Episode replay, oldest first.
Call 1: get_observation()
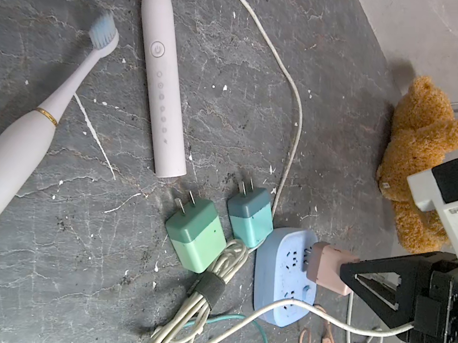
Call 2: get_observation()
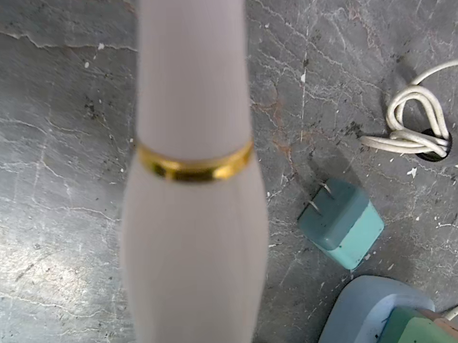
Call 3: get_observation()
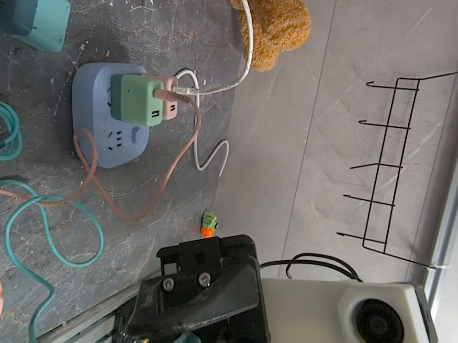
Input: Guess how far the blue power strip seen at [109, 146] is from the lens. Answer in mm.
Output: 325 mm
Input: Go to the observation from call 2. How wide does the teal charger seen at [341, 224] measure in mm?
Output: 50 mm
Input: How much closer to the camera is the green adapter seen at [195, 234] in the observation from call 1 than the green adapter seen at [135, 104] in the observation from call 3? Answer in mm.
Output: 41 mm
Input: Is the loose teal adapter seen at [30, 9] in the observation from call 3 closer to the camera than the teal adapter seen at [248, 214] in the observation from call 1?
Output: yes
